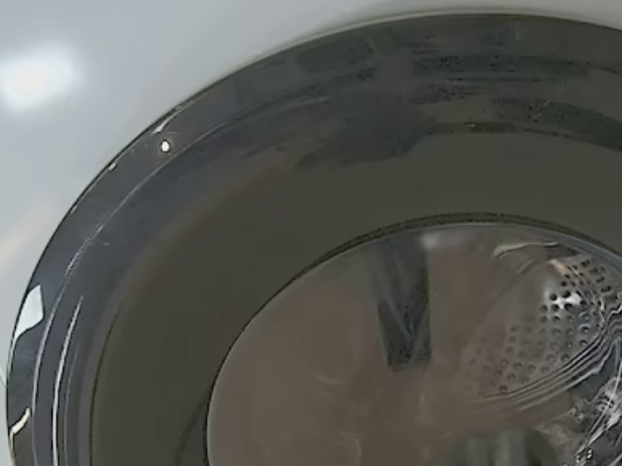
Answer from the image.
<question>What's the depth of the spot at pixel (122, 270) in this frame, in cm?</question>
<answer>Roughly 38.2 cm.</answer>
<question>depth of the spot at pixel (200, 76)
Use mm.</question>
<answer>Somewhere near 381 mm.</answer>
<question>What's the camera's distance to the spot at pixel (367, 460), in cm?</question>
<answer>Roughly 49.6 cm from the viewpoint.</answer>
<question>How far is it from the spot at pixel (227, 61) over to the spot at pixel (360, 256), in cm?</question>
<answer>About 11.9 cm.</answer>
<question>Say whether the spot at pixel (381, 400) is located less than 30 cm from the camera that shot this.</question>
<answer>No</answer>
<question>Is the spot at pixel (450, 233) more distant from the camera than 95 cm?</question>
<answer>No</answer>
